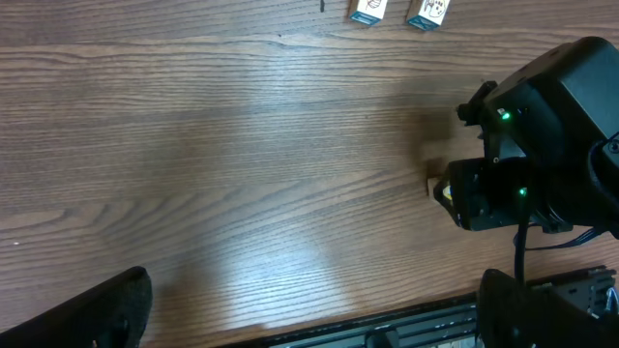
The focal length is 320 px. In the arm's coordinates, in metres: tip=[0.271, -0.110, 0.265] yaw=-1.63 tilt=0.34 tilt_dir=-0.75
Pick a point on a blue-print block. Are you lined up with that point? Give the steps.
Blue-print block: at (418, 20)
Where the gripper would land: (256, 157)
Offset right in the image ≈ 0.180 m
Offset up in the image ≈ 0.153 m
Image right, in the arm's axes = (cos(yaw), sin(yaw)) = (cos(-1.63), sin(-1.63)) = (-0.059, -0.998)
Image up, in the arm's axes = (-sin(yaw), cos(yaw)) = (0.998, -0.059)
Move = offset right · image right + offset up · image up = 0.180 · (-0.059, -0.998) + 0.153 · (0.998, -0.059) = (0.142, -0.189) m
Target = tip + move = (0.271, -0.110) + (0.142, -0.189) = (0.413, -0.299) m
Length of the move = √(0.142² + (-0.189)²) = 0.236 m
Lined up (within 0.02 m)? 0.236 ≥ 0.02, so no
